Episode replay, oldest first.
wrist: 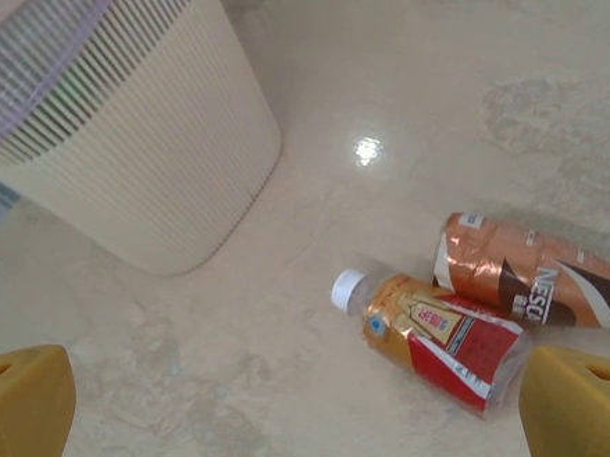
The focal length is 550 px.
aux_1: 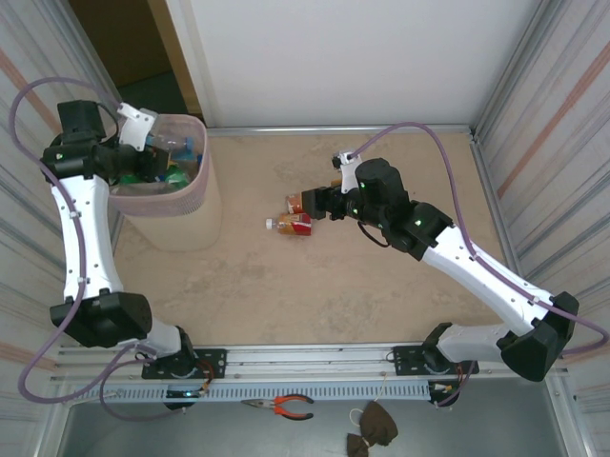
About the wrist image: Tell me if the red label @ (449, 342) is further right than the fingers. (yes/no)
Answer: yes
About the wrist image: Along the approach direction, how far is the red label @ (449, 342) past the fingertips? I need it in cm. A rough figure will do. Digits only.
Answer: 18
